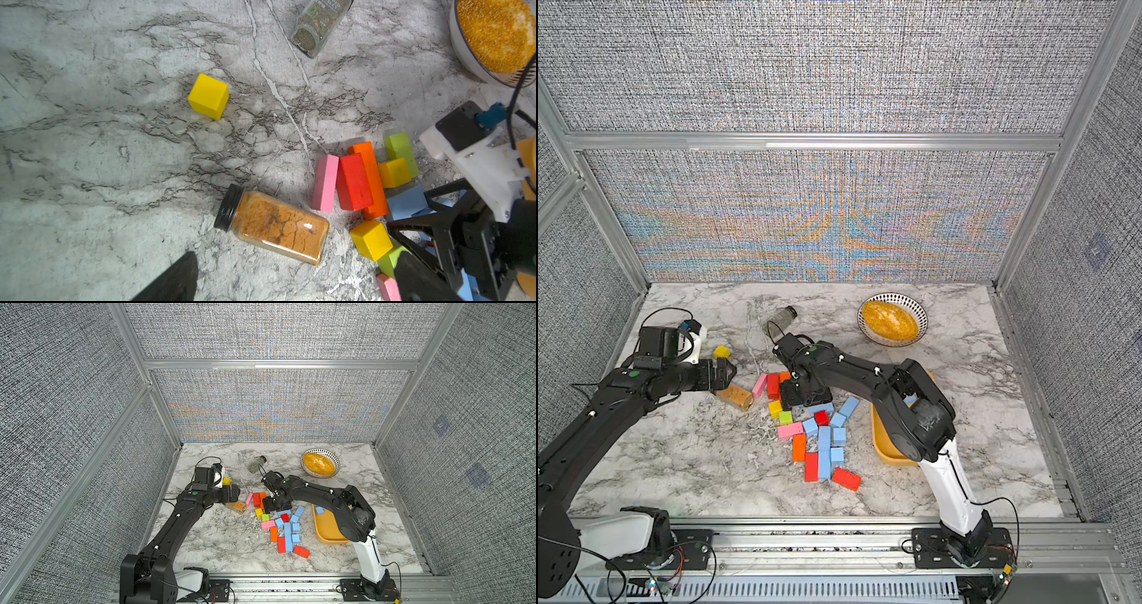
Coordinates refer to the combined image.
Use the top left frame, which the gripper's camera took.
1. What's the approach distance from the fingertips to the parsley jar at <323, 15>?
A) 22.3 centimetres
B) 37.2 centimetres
A) 22.3 centimetres
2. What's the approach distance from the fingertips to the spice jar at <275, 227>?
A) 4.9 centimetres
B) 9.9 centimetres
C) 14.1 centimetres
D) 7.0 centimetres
D) 7.0 centimetres
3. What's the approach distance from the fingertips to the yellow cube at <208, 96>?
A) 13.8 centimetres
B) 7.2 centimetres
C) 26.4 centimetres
A) 13.8 centimetres
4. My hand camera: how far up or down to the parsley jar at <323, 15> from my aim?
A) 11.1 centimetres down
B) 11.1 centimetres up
B) 11.1 centimetres up
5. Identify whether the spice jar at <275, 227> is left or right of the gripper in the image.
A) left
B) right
A) left
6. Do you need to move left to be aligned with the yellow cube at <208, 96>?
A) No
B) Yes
B) Yes
